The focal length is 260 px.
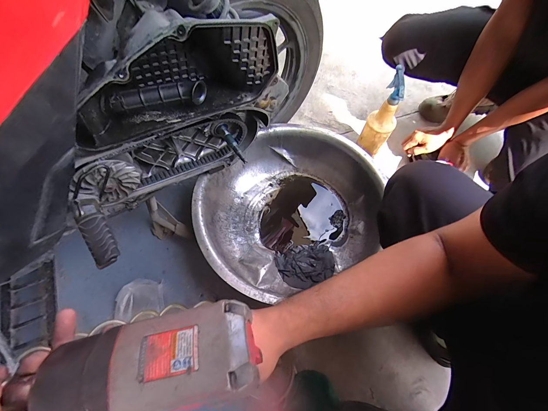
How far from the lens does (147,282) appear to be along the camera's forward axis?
0.68m

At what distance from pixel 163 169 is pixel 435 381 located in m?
0.81

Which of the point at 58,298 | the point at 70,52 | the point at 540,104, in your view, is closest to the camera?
the point at 70,52

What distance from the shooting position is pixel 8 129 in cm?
26.8

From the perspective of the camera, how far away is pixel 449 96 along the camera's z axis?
920 mm

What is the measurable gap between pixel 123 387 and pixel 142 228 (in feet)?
2.19

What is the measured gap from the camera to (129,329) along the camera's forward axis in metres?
0.19

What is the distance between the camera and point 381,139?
78.3cm

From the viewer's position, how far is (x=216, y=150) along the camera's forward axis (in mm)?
658

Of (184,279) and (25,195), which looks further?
(184,279)

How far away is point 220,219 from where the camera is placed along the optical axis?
0.74 m

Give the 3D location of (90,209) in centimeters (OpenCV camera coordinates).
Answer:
(-26.0, 0.5, 36.8)

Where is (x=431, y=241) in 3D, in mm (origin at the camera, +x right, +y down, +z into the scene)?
(189, 43, 313)

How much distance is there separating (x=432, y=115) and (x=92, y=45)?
40.09 inches

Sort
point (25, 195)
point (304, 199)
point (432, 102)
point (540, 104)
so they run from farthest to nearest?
point (304, 199), point (432, 102), point (540, 104), point (25, 195)

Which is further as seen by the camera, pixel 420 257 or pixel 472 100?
pixel 472 100

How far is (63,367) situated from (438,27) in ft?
3.19

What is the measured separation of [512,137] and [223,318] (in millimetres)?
774

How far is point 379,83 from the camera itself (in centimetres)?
103.9

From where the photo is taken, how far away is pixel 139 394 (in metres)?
0.17

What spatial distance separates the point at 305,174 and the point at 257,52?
47.3cm

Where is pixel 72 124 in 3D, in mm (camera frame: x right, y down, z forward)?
(-223, -89, 286)

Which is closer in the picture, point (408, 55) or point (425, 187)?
point (425, 187)
